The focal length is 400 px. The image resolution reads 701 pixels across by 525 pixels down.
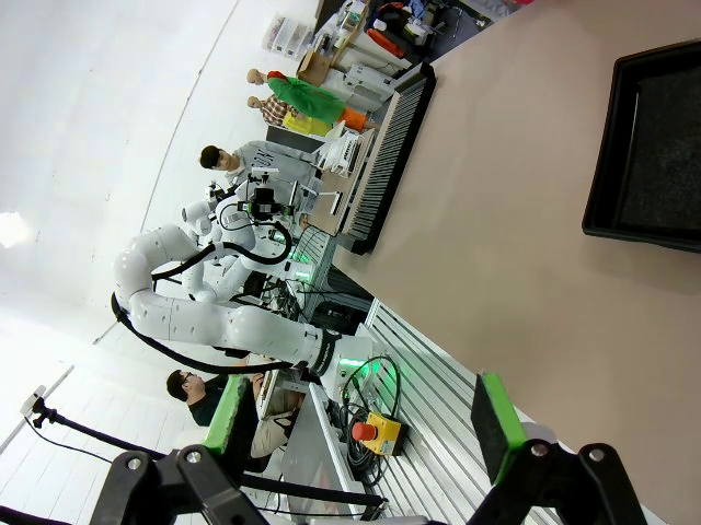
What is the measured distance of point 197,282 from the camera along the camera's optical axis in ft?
6.631

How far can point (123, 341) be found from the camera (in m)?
4.422

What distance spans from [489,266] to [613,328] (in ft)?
0.683

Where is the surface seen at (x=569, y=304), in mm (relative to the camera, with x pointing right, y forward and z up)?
(202, 328, -32)

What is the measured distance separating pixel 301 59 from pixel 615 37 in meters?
5.211

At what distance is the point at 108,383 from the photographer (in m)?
3.449

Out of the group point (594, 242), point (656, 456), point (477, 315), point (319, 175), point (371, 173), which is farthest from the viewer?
point (319, 175)

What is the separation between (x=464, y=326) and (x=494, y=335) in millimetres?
62

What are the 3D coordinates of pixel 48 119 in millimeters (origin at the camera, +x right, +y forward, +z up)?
(-4173, 3985, 2080)

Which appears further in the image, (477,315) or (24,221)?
(24,221)

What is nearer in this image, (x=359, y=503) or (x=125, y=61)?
(x=359, y=503)

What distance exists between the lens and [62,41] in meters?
3.741

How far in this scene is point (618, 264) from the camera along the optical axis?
0.284 metres

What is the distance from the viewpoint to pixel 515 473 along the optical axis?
8.4 cm

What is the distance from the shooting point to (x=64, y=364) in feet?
10.834

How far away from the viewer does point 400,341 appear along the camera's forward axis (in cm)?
94.0

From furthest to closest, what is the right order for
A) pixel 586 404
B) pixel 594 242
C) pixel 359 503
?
1. pixel 359 503
2. pixel 594 242
3. pixel 586 404

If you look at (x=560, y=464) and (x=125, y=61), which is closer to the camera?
(x=560, y=464)

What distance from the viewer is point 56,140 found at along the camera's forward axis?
13.445 ft

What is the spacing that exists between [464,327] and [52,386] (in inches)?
156.65

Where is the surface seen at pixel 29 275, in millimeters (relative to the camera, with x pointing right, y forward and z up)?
(-4685, 4353, -65)

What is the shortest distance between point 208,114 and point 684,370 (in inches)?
211.12

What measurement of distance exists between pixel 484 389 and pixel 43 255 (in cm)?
614.8
